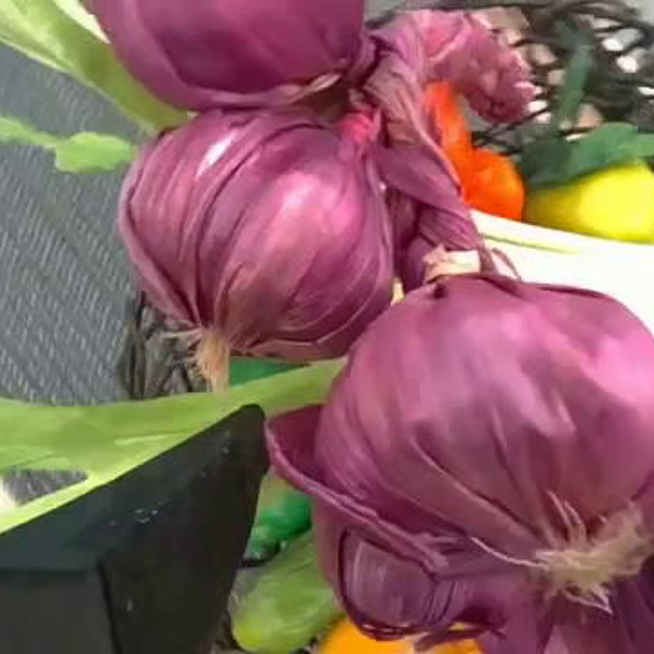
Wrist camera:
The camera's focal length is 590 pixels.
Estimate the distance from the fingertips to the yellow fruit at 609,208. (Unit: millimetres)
182 mm.

